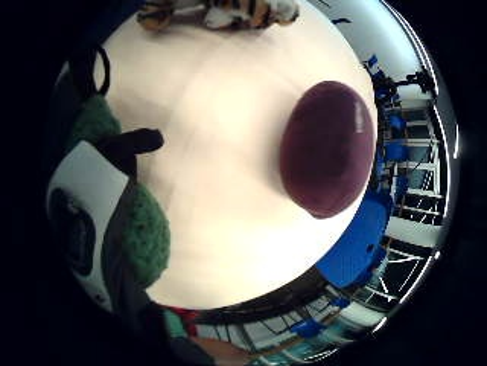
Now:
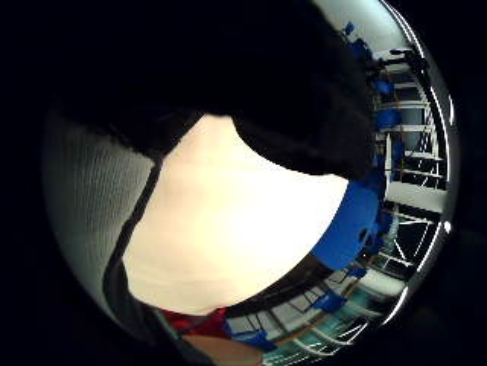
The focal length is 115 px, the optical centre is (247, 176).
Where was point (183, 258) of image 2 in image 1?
[206, 176]
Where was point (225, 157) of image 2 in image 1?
[297, 81]
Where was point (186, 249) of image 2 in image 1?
[221, 157]
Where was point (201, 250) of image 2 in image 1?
[241, 170]
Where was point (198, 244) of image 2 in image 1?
[243, 155]
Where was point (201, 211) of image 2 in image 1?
[267, 109]
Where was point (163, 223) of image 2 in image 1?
[214, 102]
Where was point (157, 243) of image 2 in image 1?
[182, 130]
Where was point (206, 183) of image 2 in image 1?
[279, 88]
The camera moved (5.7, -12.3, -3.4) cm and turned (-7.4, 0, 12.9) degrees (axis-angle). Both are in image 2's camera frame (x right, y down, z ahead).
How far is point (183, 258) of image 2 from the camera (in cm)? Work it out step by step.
Same point in image 1: (206, 176)
Lens distortion: too large to triangulate
Depth by eye ≈ 12.9 cm
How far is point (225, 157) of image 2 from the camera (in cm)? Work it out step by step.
Same point in image 1: (297, 81)
Lens distortion: too large to triangulate
Depth by eye ≈ 12.6 cm
